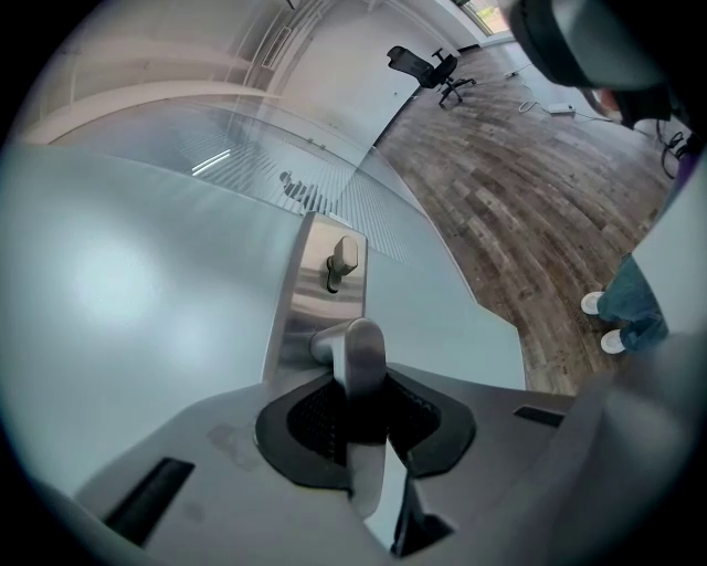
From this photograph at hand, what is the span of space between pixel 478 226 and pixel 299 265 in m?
1.265

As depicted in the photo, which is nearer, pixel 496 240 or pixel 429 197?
pixel 496 240

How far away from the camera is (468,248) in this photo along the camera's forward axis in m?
0.990

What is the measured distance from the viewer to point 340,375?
7.9 cm

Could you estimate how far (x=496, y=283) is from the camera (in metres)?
0.784

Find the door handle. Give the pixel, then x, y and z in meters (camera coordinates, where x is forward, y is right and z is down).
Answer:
[356, 352], at (0.082, 0.000, 0.036)

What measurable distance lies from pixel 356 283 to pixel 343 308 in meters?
0.024

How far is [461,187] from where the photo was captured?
3.749 ft

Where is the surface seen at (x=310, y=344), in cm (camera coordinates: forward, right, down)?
(11.3, -3.3, 4.5)

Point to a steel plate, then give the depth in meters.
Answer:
(313,290), 0.125 meters

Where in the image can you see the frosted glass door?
(120, 275)

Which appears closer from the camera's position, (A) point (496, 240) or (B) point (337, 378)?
(B) point (337, 378)

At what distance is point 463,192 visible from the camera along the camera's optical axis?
1.113 m

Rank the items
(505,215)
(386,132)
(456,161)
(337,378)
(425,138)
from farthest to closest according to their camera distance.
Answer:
(386,132) → (425,138) → (456,161) → (505,215) → (337,378)

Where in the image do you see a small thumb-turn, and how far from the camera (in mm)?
[340,263], 124 mm

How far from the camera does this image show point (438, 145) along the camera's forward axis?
148.2cm

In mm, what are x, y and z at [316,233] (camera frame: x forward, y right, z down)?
(136, -34, -41)

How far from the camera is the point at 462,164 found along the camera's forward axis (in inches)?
45.81

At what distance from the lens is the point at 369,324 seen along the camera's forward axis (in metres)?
0.088

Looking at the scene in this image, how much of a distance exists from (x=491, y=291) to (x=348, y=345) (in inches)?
41.37

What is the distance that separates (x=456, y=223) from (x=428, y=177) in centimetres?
78.7
